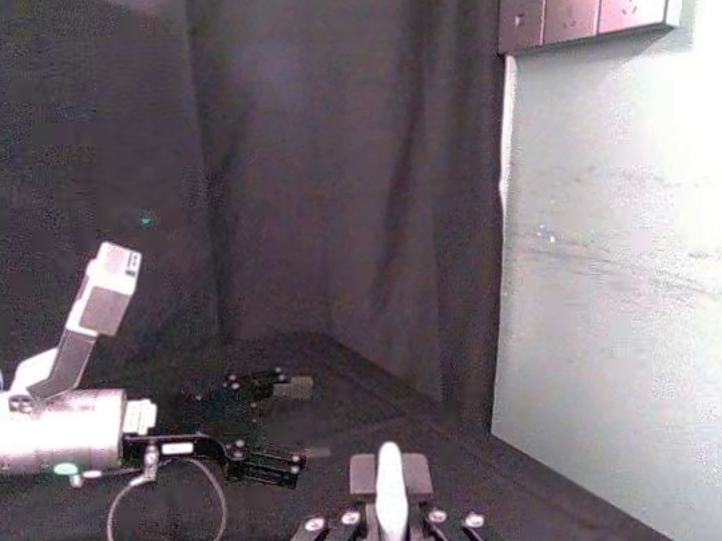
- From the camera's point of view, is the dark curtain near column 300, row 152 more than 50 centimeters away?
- Yes
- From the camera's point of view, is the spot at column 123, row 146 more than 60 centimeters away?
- Yes
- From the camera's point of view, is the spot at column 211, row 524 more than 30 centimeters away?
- Yes
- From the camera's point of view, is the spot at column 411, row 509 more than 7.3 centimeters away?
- Yes
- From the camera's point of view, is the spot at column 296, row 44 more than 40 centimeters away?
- Yes
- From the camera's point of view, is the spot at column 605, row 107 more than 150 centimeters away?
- No
